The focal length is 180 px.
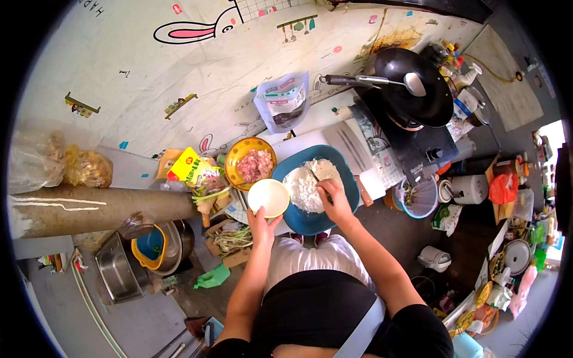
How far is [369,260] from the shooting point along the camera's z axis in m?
0.377

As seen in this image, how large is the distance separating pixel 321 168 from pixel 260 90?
329mm

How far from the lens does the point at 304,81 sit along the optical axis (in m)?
0.462

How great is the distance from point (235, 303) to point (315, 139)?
58.3 cm

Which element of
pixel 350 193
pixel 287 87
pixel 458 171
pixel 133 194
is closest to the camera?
pixel 133 194

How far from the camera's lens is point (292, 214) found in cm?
62.7

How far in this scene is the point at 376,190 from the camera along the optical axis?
0.622m

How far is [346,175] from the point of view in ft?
1.885

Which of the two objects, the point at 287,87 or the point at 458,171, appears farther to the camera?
the point at 458,171

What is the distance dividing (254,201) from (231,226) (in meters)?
0.770

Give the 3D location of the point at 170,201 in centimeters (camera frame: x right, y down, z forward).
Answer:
(-38.6, 4.1, 50.8)

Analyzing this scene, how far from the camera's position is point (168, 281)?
3.240 ft

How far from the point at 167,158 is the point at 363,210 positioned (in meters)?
1.293

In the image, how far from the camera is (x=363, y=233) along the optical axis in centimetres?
40.5

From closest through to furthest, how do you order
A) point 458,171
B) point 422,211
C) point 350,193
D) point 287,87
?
point 287,87
point 350,193
point 422,211
point 458,171

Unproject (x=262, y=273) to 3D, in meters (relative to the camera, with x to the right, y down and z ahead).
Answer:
(-0.064, 0.204, 0.408)

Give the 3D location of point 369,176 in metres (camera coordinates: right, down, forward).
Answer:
(0.293, -0.045, 0.624)

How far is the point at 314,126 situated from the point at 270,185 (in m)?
0.314

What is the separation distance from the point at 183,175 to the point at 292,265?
42.1 centimetres

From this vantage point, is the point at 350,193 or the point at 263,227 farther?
the point at 350,193

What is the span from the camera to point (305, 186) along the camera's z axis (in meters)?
0.632

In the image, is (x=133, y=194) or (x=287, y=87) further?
(x=287, y=87)

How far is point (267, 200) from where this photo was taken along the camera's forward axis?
50.3cm
